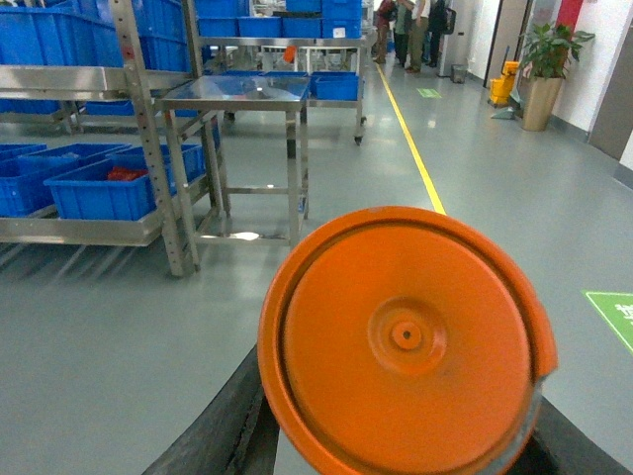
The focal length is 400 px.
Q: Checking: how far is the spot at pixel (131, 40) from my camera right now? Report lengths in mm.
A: The camera is 1288 millimeters from the spot at pixel (131, 40).
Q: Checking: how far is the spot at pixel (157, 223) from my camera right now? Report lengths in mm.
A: The camera is 1624 millimeters from the spot at pixel (157, 223).
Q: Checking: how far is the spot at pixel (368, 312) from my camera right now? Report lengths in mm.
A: The camera is 67 millimeters from the spot at pixel (368, 312).
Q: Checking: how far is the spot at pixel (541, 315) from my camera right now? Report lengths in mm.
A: The camera is 66 millimeters from the spot at pixel (541, 315).
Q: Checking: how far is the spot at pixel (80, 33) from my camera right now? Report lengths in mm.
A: The camera is 1242 millimeters from the spot at pixel (80, 33).
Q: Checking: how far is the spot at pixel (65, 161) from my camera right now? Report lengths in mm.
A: The camera is 1894 millimeters from the spot at pixel (65, 161).
